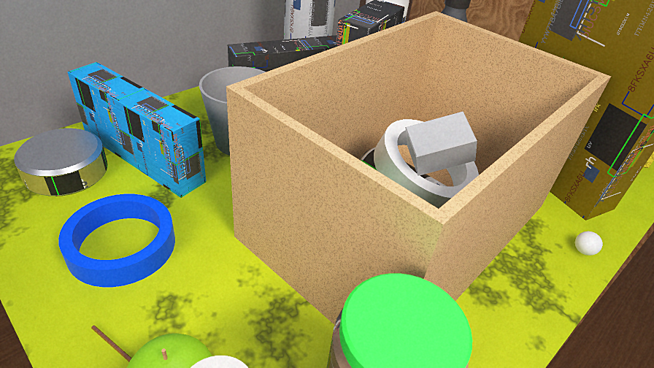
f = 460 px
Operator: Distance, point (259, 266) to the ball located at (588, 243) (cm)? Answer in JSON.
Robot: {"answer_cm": 33.9}
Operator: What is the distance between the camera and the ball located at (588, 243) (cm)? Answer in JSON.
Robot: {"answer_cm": 47.7}
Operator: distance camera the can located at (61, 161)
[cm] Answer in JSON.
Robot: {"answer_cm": 47.7}
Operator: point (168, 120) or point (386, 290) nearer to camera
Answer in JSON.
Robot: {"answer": "point (386, 290)"}
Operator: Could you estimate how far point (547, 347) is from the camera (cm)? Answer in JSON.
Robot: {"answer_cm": 40.1}
